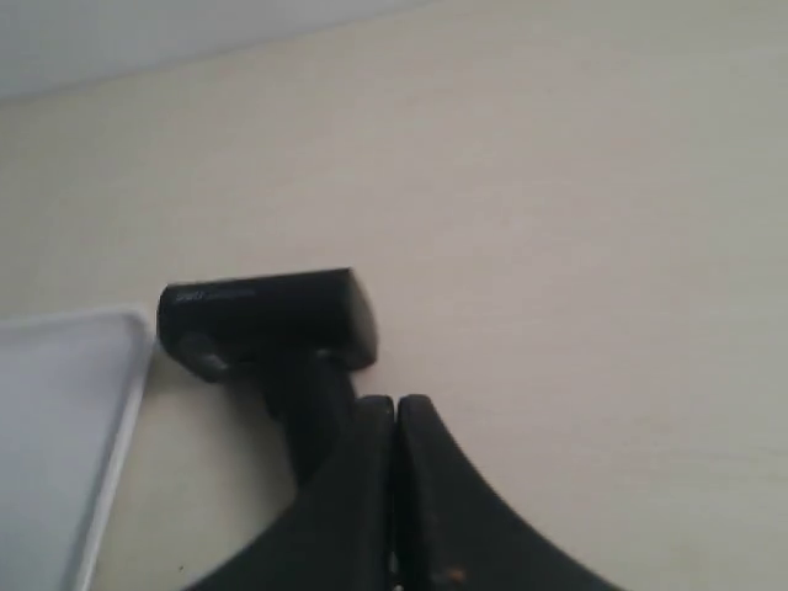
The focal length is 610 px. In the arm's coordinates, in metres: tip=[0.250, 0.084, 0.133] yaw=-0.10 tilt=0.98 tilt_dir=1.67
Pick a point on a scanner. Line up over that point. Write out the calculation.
Scanner: at (265, 320)
Where the gripper would land: (495, 568)
Error right in the picture ≈ -0.091 m
Error up in the picture ≈ 0.099 m
Picture right, in the arm's axes = (cos(yaw), sin(yaw)) = (cos(-0.10), sin(-0.10)) = (0.995, -0.100)
Picture up, in the arm's axes = (-sin(yaw), cos(yaw)) = (0.100, 0.995)
Move = error right × picture right + error up × picture up = -0.091 × (0.995, -0.100) + 0.099 × (0.100, 0.995) = (-0.081, 0.108) m
Target = tip + move = (0.250, 0.084) + (-0.081, 0.108) = (0.169, 0.192) m
Distance to move = √((-0.081)² + 0.108²) = 0.135 m
Lined up to begin with (within 0.02 m)? 0.135 ≥ 0.02, so no
